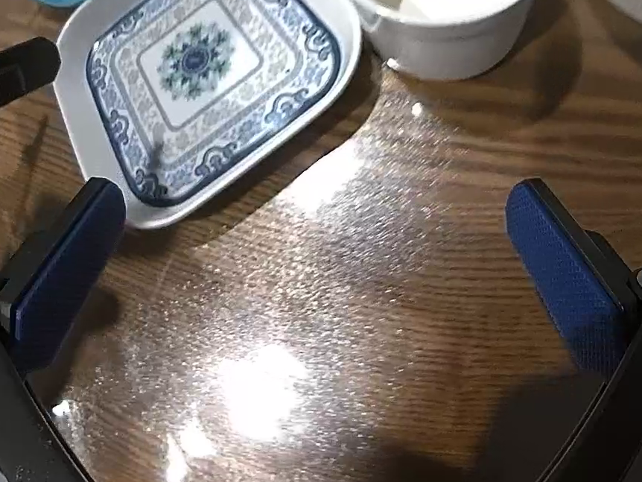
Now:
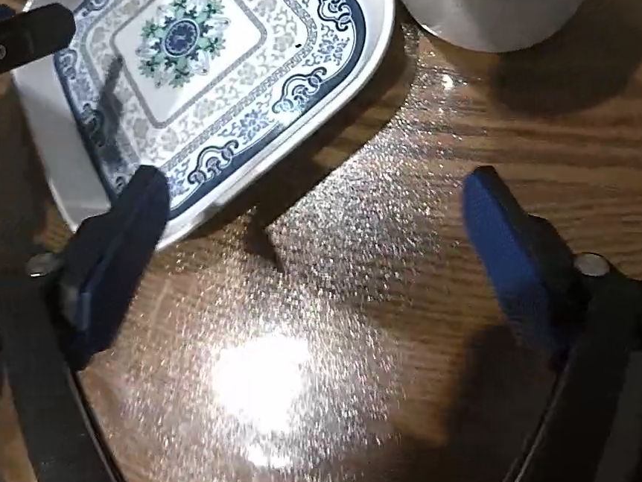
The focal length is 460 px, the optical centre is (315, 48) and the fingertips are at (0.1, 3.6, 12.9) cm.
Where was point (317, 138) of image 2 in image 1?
[296, 143]
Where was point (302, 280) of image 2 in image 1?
[279, 254]
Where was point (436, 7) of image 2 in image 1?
[393, 46]
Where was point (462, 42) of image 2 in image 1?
[417, 71]
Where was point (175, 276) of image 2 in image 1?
[179, 250]
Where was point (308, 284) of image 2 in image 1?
[284, 258]
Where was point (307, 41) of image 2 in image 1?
[295, 67]
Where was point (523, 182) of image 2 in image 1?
[462, 186]
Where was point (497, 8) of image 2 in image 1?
[441, 47]
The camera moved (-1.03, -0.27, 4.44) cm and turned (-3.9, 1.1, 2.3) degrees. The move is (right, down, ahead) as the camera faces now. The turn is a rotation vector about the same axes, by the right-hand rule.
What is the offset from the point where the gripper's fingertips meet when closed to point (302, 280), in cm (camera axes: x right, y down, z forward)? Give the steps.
Match in image 1: (279, 254)
Lens distortion: noticeable, but triangulation still works here
Corrected for the turn = (279, 254) rotated by (3.9, -1.1, -2.3) degrees = (279, 219)
Parallax in y = 219 − 280 = -61 px
Pixels from centre = 219 − 48 = 171 px
Depth = (focal length × move down − pixels from centre × move ahead) ÷ parallax = (460 × (-0.27) − 171 × 4.44) ÷ (-61) = (-124.2 − 759.24) ÷ (-61) = -883.44 ÷ (-61) = 14.5 cm
Right of the camera ≈ -0.5 cm
Down from the camera ≈ 8.0 cm
From the fingertips = (right, down, depth) − fingertips = (-0.5, 8.0, 14.5) − (0.1, 3.6, 12.9) = (-0.6, 4.4, 1.6) cm
Between the fingers? no
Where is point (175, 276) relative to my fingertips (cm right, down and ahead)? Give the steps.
Match in image 1: (179, 250)
Lens distortion: noticeable, but triangulation still works here
Corrected for the turn = (179, 250) rotated by (3.9, -1.1, -2.3) degrees = (181, 220)
Parallax in y = 220 − 276 = -56 px
Pixels from centre = 220 − 48 = 172 px
Depth = (focal length × move down − pixels from centre × move ahead) ÷ parallax = (460 × (-0.27) − 172 × 4.44) ÷ (-56) = (-124.2 − 763.68) ÷ (-56) = -887.88 ÷ (-56) = 15.9 cm
Right of the camera ≈ -5.5 cm
Down from the camera ≈ 9.0 cm
From the fingertips = (right, down, depth) − fingertips = (-5.5, 9.0, 15.9) − (0.1, 3.6, 12.9) = (-5.6, 5.4, 3.0) cm
Between the fingers? no
